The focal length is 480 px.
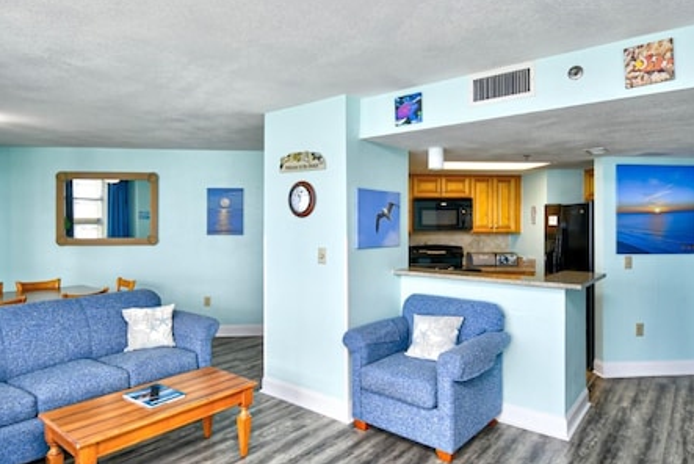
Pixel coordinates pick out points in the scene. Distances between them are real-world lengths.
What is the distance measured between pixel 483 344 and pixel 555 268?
2855mm

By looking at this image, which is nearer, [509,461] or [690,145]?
[509,461]

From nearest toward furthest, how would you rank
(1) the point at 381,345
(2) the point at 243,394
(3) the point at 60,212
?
(2) the point at 243,394 → (1) the point at 381,345 → (3) the point at 60,212

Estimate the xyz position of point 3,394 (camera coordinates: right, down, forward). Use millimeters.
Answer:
(-1946, 914, 2674)

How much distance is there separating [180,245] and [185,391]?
357 cm

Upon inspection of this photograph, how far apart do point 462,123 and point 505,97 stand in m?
0.32

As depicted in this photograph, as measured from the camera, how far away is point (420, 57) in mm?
2684

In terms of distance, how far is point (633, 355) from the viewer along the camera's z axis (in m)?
4.73

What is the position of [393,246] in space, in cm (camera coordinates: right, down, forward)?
(38, 11, 400)

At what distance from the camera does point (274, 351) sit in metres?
4.04

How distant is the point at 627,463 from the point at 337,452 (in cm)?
173

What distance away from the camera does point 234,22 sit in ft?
7.09

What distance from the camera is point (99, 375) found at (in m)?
3.02

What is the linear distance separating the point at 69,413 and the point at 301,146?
2322mm

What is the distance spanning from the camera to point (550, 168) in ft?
19.5

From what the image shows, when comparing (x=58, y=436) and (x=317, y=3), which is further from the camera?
(x=58, y=436)

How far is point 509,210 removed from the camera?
643 cm

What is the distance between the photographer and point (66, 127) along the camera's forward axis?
452 centimetres

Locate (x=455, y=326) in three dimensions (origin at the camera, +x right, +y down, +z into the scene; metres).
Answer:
(0.76, 0.67, 3.51)

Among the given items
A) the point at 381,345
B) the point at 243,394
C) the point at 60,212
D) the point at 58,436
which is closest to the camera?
the point at 58,436

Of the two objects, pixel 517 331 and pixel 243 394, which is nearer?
pixel 243 394

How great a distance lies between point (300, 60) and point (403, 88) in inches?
36.9

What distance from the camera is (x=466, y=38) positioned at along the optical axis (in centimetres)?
242
